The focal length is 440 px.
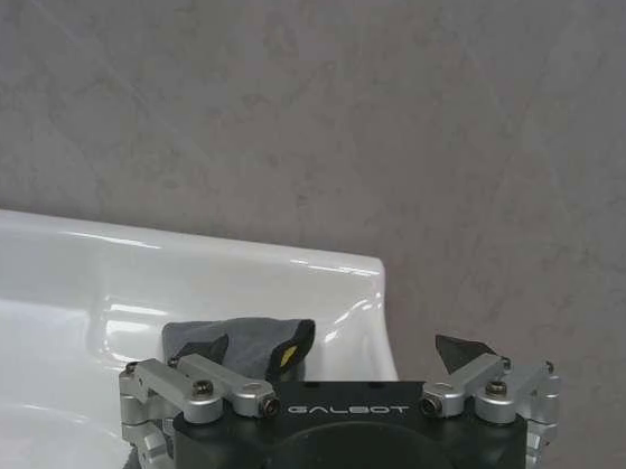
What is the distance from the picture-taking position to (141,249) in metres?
0.329

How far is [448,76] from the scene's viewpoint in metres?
0.309

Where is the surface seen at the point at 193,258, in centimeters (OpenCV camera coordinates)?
(-9.2, 1.8, 33.4)

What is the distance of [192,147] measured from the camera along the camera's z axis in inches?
12.68

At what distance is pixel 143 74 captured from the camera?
0.972 feet

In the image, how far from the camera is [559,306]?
41.5 centimetres

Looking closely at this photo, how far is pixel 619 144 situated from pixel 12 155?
0.459m

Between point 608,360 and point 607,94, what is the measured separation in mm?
283

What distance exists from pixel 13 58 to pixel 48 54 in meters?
0.023

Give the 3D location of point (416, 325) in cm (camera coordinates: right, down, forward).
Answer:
(9.8, 8.7, 41.7)

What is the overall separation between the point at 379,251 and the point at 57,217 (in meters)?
0.261

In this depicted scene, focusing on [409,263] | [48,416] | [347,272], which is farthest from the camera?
[409,263]

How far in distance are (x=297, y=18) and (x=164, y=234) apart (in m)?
0.185

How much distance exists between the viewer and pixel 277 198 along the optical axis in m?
0.346

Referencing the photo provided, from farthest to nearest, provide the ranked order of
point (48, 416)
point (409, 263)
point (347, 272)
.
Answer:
point (409, 263)
point (347, 272)
point (48, 416)

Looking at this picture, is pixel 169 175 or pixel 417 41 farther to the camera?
pixel 169 175

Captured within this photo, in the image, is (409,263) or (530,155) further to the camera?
(409,263)

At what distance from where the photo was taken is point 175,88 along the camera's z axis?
30.2 centimetres

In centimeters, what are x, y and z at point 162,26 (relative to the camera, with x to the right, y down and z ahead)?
(-9.8, -13.5, 28.4)

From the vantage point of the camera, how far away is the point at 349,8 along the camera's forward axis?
0.936ft

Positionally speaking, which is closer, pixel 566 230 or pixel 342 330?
pixel 342 330

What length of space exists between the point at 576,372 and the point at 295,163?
14.77 inches

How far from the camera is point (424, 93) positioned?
0.314 m
